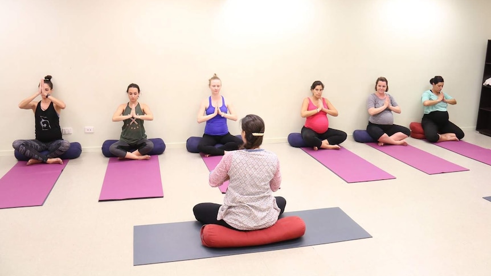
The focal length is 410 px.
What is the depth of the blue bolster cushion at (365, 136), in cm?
614.5
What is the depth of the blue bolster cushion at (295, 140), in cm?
580.9
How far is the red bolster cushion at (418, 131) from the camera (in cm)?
641.4
